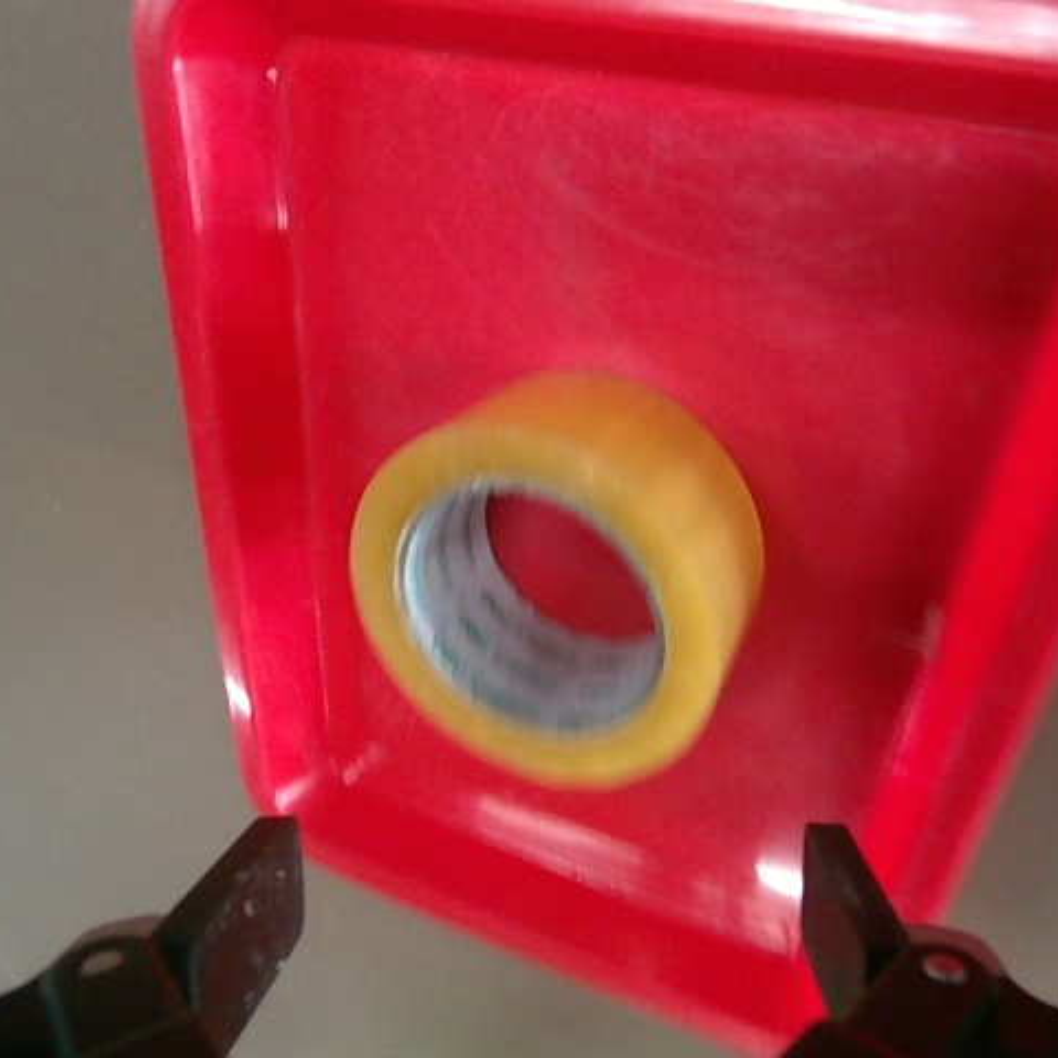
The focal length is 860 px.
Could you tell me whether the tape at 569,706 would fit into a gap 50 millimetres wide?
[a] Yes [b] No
[b] No
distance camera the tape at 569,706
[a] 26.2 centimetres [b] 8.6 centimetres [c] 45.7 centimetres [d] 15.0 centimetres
[a] 26.2 centimetres
